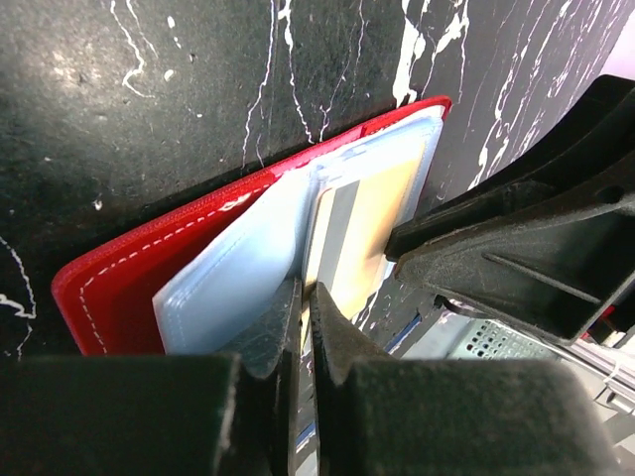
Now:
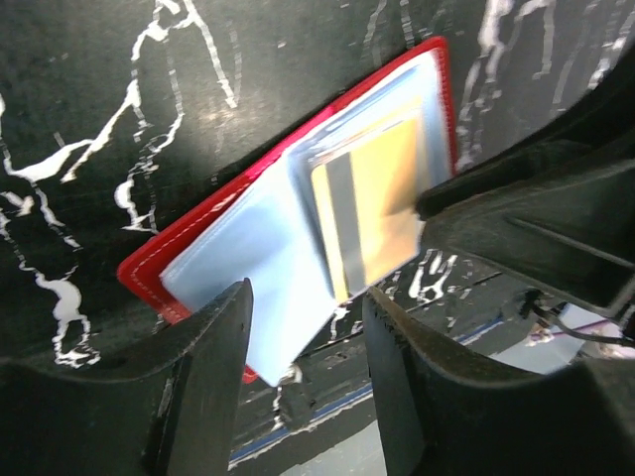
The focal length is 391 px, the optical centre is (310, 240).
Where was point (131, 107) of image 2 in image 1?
out of view
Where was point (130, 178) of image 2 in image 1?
out of view
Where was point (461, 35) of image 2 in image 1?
[370, 96]
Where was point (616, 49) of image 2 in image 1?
[520, 58]
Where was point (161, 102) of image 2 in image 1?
out of view
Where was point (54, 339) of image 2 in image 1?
out of view
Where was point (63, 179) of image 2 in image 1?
out of view
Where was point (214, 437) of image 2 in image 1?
on the gripper
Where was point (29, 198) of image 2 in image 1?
out of view
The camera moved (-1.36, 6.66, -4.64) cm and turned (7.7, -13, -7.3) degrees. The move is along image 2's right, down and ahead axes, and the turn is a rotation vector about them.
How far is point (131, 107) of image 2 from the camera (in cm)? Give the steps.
Same point in image 1: out of view, so can't triangulate
Depth by eye ≈ 11.6 cm
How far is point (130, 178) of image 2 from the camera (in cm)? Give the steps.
Same point in image 1: out of view, so can't triangulate
Depth by eye ≈ 12.6 cm
